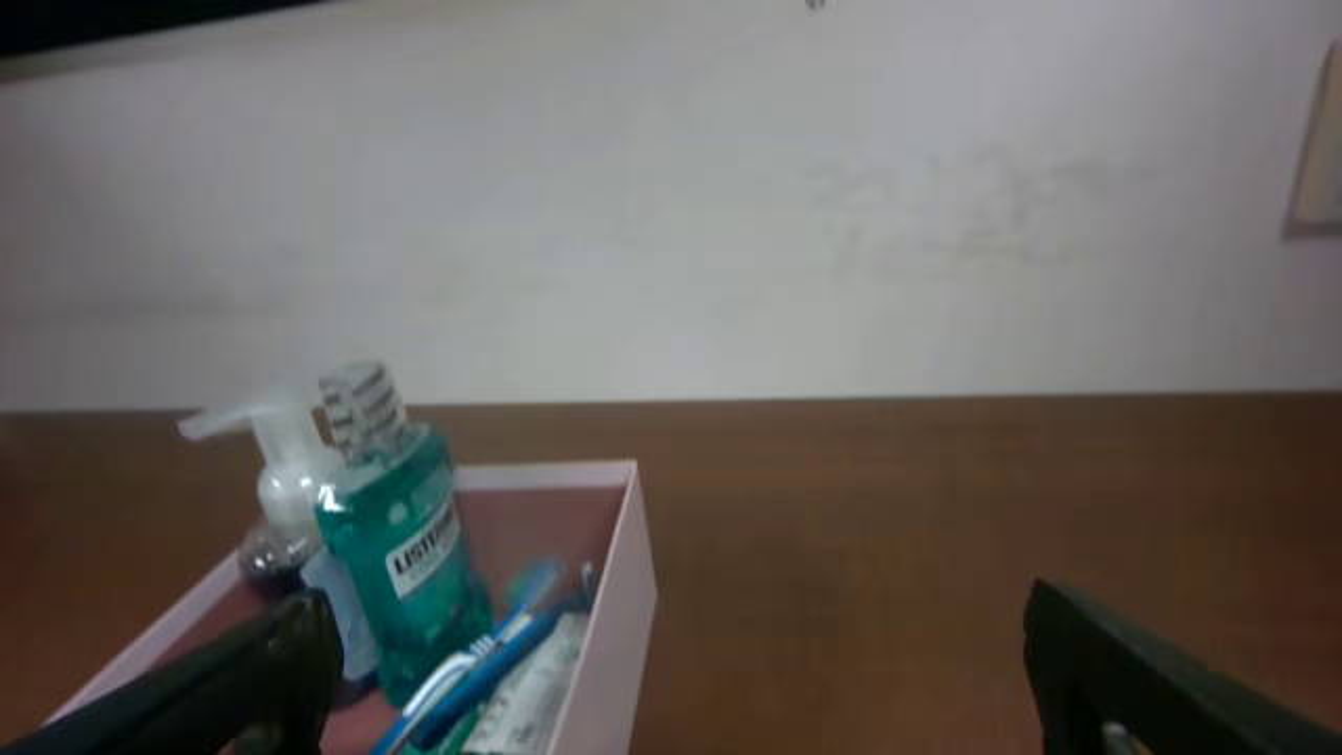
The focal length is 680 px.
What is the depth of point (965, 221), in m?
0.556
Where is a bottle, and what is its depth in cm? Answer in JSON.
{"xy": [384, 510], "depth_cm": 30.8}
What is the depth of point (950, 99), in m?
0.524
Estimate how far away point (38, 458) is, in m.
0.719
